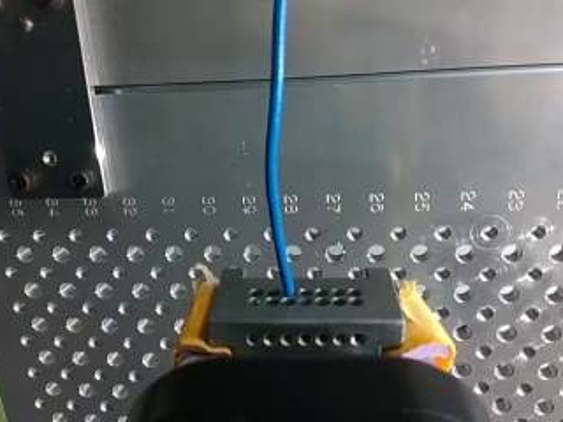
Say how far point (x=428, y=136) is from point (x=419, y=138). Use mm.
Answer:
around 4mm
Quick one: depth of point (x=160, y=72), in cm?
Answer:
around 24.1cm
